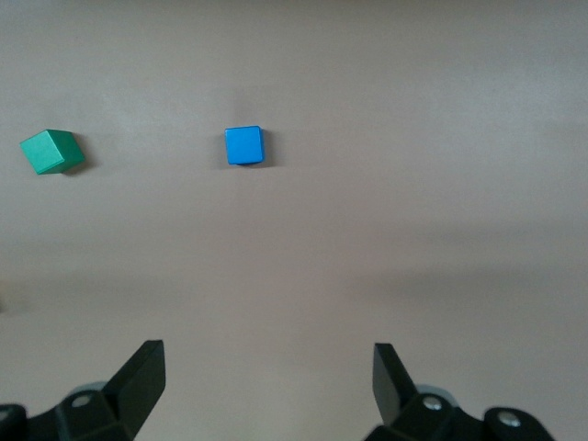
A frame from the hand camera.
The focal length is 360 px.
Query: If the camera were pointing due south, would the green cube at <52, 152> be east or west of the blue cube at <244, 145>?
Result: East.
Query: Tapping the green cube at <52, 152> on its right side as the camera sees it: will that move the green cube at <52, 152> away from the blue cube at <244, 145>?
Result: Yes.
